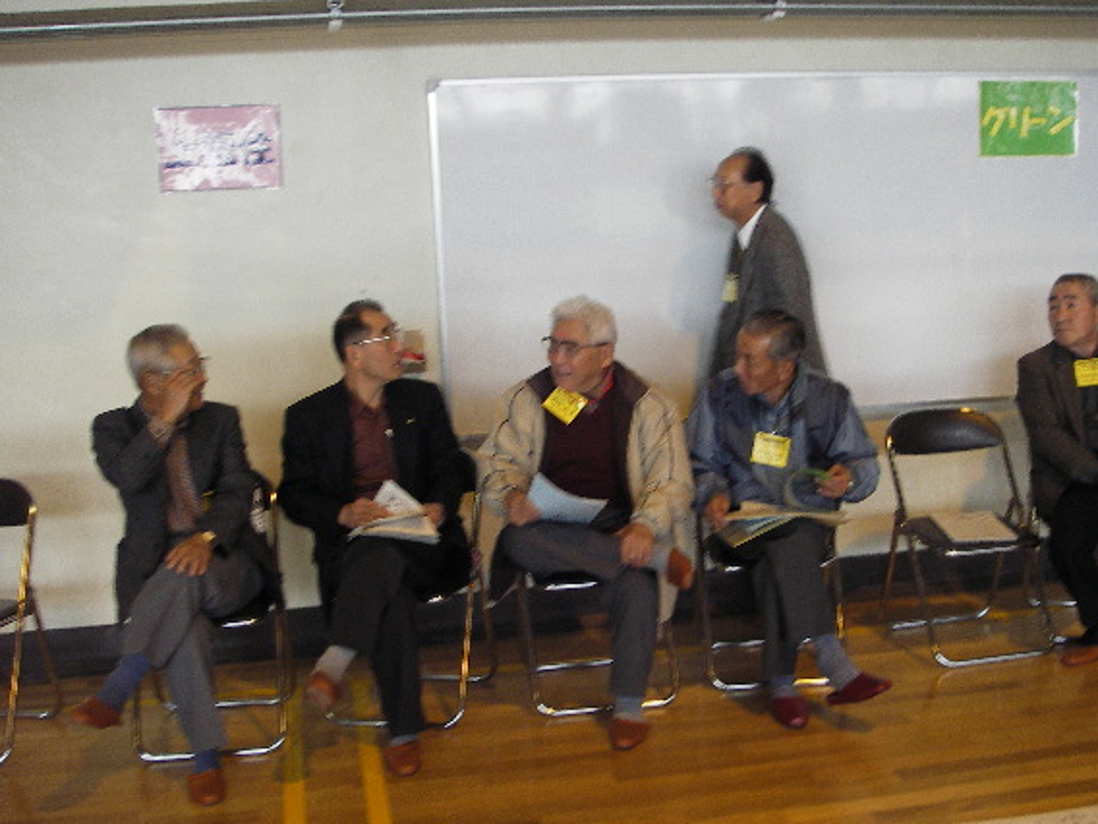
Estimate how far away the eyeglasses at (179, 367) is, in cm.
387.8
